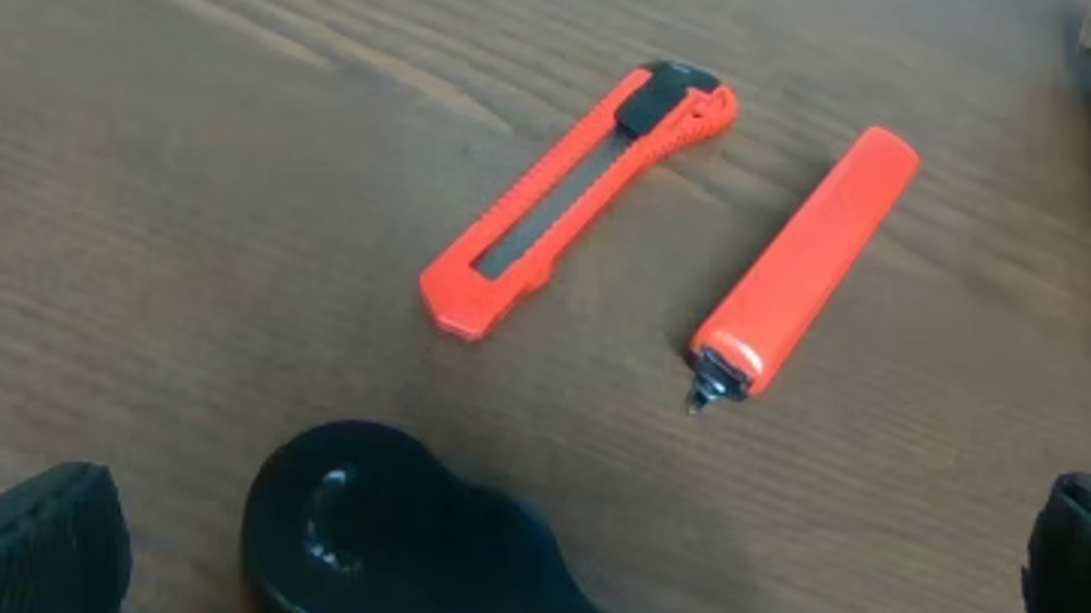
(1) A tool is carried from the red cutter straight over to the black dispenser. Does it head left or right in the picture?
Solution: left
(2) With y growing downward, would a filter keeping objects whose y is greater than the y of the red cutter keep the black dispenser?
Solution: yes
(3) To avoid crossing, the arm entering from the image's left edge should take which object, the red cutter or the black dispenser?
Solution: the black dispenser
